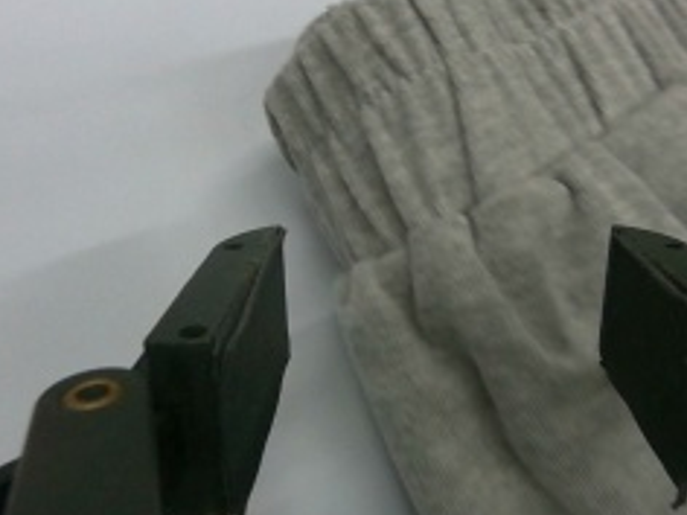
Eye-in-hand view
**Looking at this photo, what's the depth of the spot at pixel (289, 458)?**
12.8 cm or so.

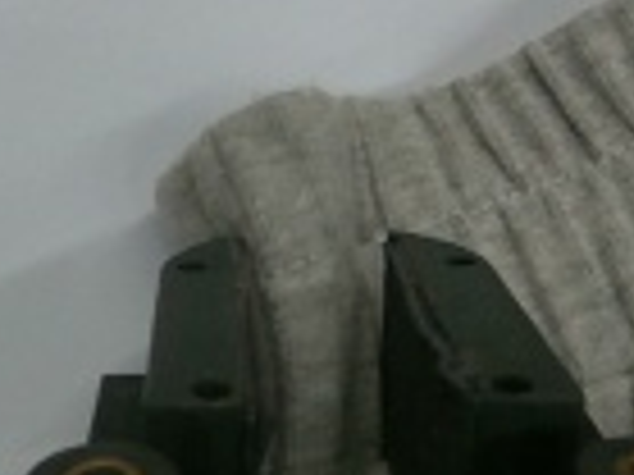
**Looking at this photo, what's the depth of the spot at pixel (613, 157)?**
11.4 cm or so.

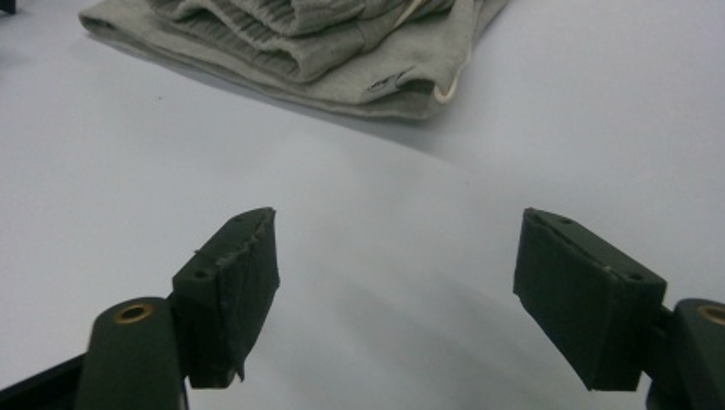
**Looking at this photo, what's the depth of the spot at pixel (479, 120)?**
16.4 cm or so.

